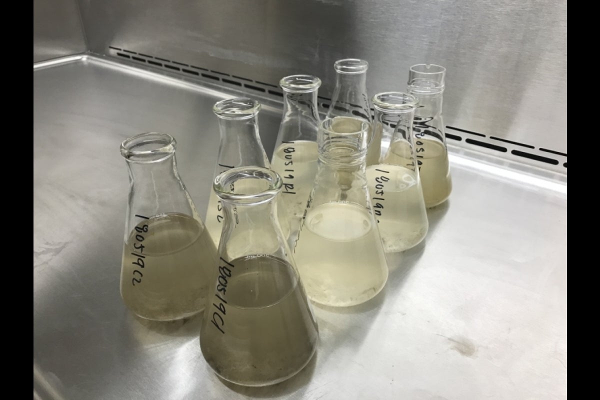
Checking: how far is the flask lip at (249,193) from the point at (348,121)? Give it in m.
0.228 m or so.
Looking at this photo, is the point at (348,121) or the erlenmeyer flask at (255,289) farther from where the picture was taken?
My answer is the point at (348,121).
Can you estimate how far the point at (521,11) is from the erlenmeyer flask at (255,289)? Give it in m.
I get 0.402 m.
